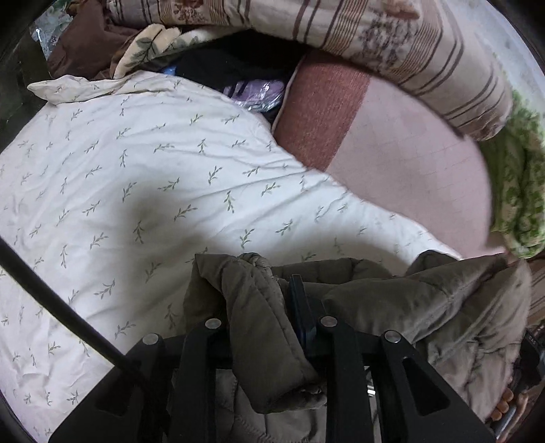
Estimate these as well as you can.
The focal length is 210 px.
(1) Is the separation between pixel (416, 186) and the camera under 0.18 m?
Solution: No.
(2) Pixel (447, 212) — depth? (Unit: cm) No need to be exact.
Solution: ~30 cm.
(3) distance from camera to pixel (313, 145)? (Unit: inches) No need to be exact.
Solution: ~12 in.
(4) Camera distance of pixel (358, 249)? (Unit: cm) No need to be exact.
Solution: ~28 cm.
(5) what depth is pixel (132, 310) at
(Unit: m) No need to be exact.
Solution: ~0.16 m.
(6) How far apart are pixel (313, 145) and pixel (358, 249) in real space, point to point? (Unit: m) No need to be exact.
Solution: ~0.17 m.
